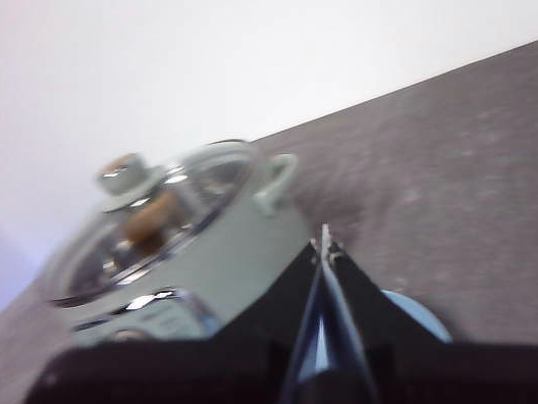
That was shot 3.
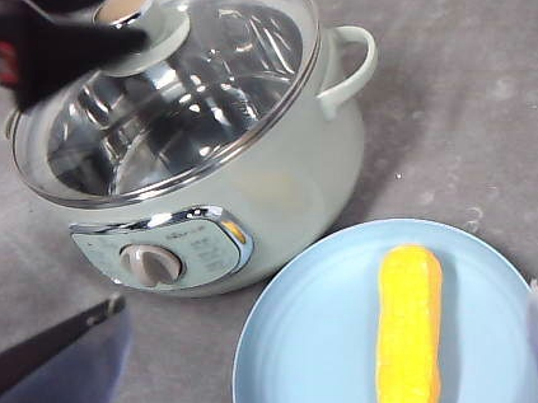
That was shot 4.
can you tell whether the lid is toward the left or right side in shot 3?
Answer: left
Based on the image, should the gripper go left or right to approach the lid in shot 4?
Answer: left
